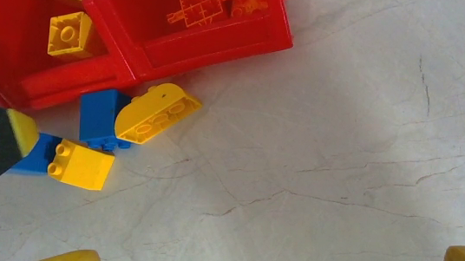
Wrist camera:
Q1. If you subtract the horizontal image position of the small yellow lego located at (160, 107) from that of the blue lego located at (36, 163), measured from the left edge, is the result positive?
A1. No

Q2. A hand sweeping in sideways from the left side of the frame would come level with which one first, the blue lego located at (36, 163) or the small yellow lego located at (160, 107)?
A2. The blue lego

